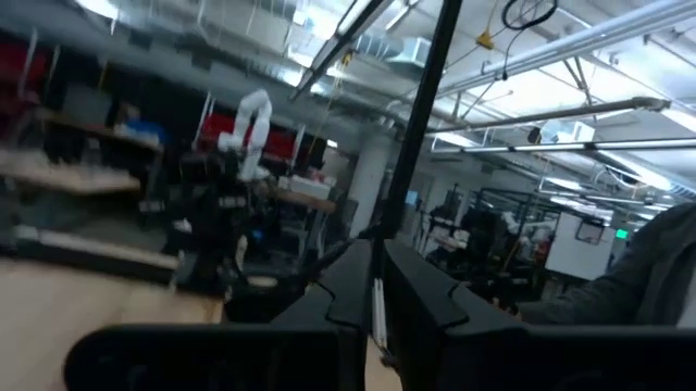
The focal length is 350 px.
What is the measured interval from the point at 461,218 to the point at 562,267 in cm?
138.1

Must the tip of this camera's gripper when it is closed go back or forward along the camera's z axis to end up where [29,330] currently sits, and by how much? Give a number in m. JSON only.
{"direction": "forward", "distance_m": 0.324}

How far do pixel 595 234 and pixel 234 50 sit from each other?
5138mm

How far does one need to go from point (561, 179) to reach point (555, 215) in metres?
0.730

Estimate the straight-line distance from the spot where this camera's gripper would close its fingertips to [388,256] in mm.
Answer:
16

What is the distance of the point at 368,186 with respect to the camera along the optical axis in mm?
4977

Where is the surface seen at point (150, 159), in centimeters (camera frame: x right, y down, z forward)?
(-215.0, -42.9, 376.6)

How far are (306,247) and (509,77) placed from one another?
2951 mm

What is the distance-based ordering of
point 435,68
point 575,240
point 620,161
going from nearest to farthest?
point 435,68 < point 575,240 < point 620,161

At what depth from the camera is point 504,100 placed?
177.90 inches

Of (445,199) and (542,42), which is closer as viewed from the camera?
(542,42)

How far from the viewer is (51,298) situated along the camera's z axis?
51.9 centimetres

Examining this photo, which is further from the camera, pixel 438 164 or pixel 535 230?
pixel 438 164

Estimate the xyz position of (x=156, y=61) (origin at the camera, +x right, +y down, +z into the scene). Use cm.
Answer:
(-222.2, -157.6, 399.2)

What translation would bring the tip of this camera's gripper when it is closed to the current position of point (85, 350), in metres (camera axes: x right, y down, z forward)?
(-0.036, -0.004, -0.075)

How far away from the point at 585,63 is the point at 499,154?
181.3 cm

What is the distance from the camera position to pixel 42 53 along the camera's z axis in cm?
357.5

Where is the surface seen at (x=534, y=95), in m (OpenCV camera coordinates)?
(2.221, -1.255, 4.215)

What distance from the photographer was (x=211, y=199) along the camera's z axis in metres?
0.572

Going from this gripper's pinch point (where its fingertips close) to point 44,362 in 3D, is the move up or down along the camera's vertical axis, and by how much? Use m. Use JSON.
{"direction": "down", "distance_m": 0.163}

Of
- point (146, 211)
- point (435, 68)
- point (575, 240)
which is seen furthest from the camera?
point (575, 240)

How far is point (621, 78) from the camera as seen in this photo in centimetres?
364.4

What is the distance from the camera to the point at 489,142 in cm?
511.3

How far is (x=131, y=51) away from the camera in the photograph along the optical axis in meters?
3.911

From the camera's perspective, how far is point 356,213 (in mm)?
4946

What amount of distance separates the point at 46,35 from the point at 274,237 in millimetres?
3319

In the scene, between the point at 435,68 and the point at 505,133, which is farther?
the point at 505,133
